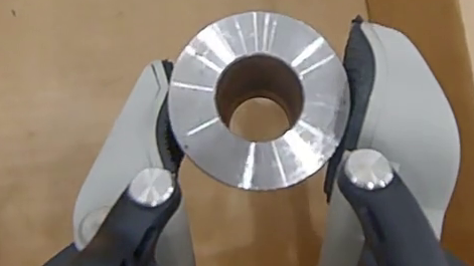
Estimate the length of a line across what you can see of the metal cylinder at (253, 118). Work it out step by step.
True size: about 4.0 cm
Edges: (235, 186), (281, 15)
Size in the image = sqrt((281 - 235)^2 + (186 - 15)^2) = 177 px
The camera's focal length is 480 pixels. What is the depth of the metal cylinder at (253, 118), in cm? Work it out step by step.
Distance = focal length * true size / size in the image = 480 * 4.0 / 177 = 10.8 cm
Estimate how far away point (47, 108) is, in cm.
19.5
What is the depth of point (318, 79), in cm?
11.0
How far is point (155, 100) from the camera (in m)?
0.109
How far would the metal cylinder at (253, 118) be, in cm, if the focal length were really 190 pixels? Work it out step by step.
Distance = focal length * true size / size in the image = 190 * 4.0 / 177 = 4.3 cm
